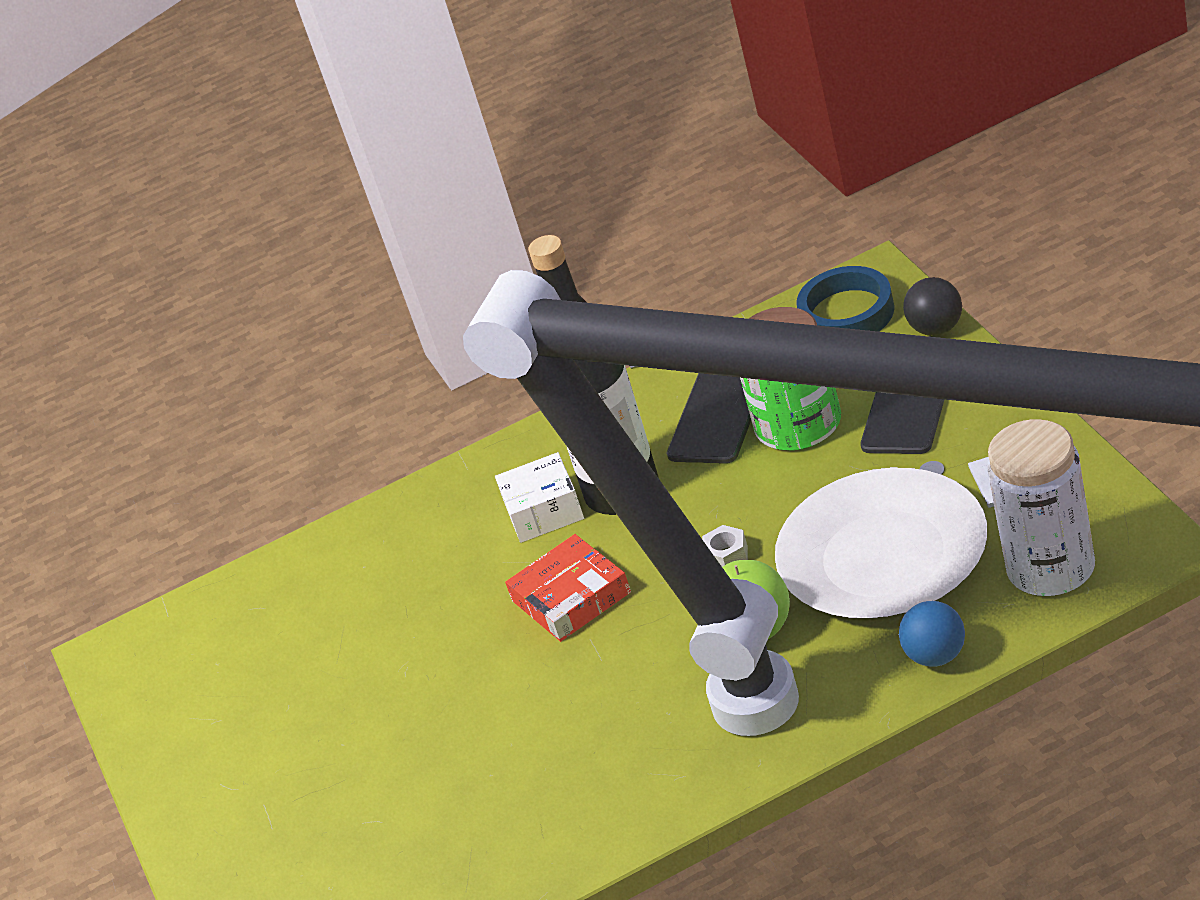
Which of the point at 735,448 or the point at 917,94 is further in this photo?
the point at 917,94

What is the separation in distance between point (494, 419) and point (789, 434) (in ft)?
4.39

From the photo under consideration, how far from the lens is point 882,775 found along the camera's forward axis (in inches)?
118.76

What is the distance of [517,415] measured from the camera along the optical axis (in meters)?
3.70

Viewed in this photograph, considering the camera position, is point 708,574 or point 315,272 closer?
point 708,574

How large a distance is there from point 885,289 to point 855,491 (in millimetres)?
288

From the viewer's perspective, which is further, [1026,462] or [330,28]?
[330,28]

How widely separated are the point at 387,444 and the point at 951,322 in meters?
1.41

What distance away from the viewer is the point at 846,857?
115.61 inches

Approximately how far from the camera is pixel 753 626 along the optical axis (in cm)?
210.5

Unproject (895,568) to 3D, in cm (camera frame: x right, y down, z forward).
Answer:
(26.8, 10.7, 227.1)

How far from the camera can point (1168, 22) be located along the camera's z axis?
399.0 cm

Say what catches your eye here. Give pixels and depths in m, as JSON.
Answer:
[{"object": "phone", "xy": [711, 422], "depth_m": 2.478}]

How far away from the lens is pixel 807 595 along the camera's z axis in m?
2.25

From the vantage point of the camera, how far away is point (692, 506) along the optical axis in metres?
2.40

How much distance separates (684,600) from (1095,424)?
1.44 metres

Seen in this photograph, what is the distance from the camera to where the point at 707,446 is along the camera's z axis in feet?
8.05

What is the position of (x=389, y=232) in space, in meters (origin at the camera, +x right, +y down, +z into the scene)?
(-0.304, -0.314, 3.624)
